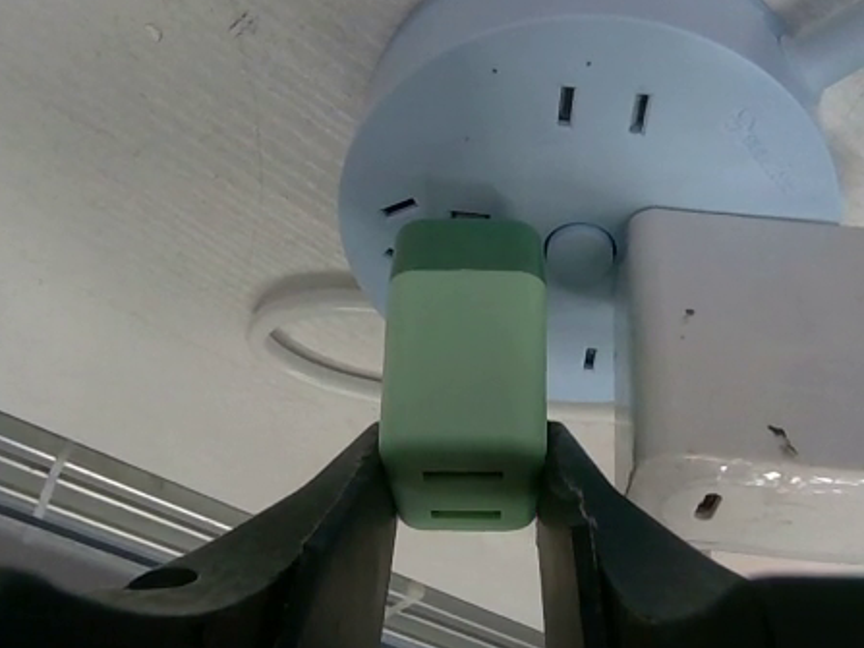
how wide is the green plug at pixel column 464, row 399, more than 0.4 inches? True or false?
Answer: True
